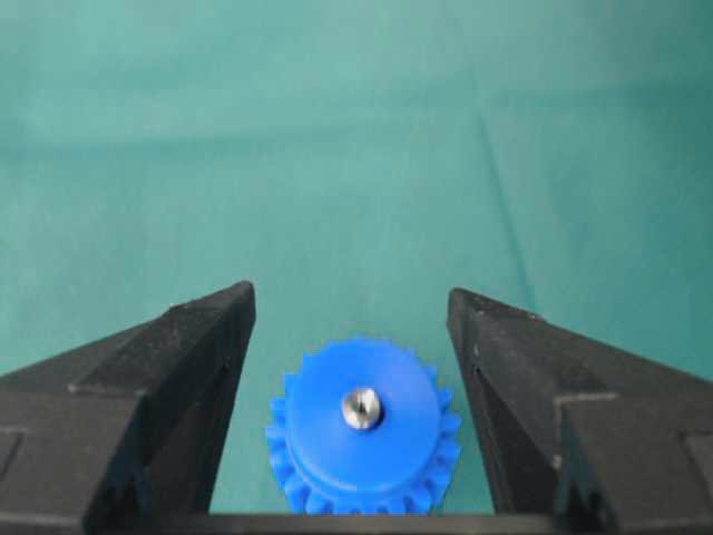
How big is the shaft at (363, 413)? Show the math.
Real size ≈ 1.3 cm
Opposite edges: (363, 388), (363, 430)
Size in the image = 430 - 388 = 42 px
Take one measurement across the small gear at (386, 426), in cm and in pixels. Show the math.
Real size ≈ 6.2 cm
Opposite edges: (267, 426), (459, 426)
Size in the image = 459 - 267 = 192 px
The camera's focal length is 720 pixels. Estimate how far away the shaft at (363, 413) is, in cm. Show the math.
Distance from the camera = focal length * real size / size in the image = 720 * 1.3 / 42 = 22.3 cm
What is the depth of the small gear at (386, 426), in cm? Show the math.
Distance from the camera = focal length * real size / size in the image = 720 * 6.2 / 192 = 23.2 cm
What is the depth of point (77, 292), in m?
0.298
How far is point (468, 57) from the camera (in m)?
0.364
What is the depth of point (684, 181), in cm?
32.7
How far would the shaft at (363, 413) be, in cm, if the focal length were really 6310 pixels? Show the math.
Distance from the camera = focal length * real size / size in the image = 6310 * 1.3 / 42 = 195.3 cm
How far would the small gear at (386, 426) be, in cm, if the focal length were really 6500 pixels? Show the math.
Distance from the camera = focal length * real size / size in the image = 6500 * 6.2 / 192 = 209.9 cm
